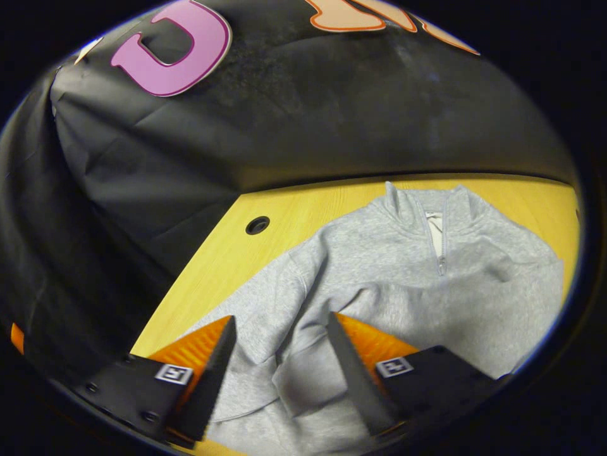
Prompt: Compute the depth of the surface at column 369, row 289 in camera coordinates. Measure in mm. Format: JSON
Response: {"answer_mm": 213}

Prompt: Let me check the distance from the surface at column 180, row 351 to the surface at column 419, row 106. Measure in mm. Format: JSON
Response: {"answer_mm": 451}

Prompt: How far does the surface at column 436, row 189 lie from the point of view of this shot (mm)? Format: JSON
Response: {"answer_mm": 326}

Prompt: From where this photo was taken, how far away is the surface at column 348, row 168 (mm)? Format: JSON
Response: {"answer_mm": 396}

